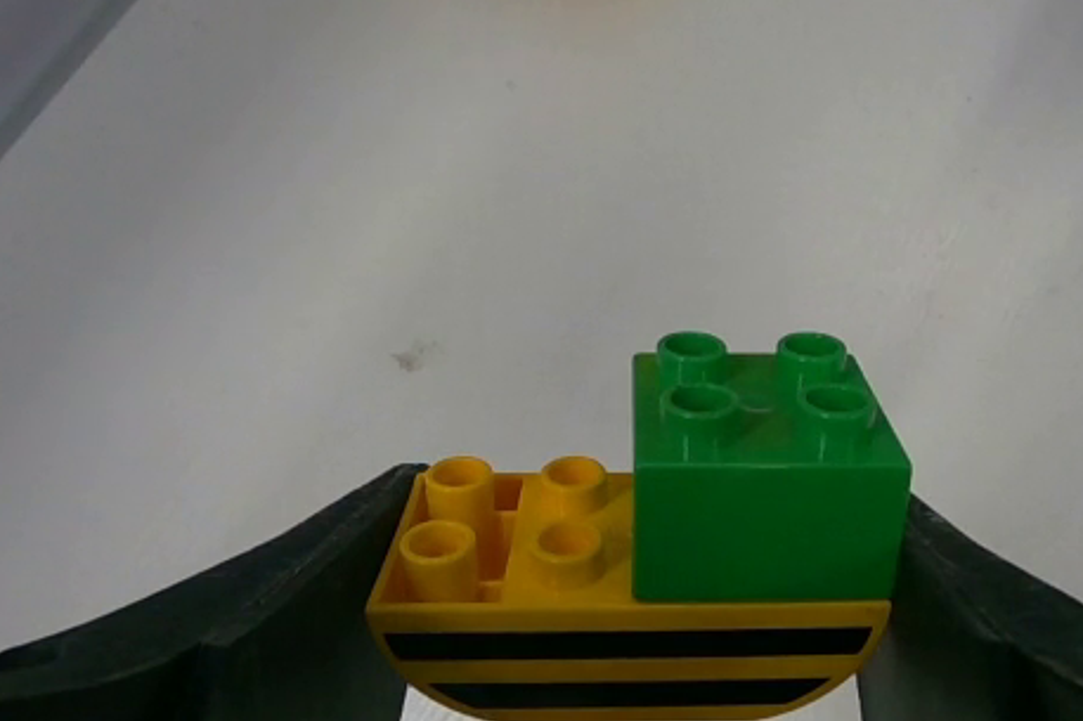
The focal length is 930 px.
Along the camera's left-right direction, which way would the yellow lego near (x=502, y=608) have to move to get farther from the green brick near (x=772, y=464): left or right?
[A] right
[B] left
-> B
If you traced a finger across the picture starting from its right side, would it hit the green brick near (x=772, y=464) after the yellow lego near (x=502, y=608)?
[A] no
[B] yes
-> A
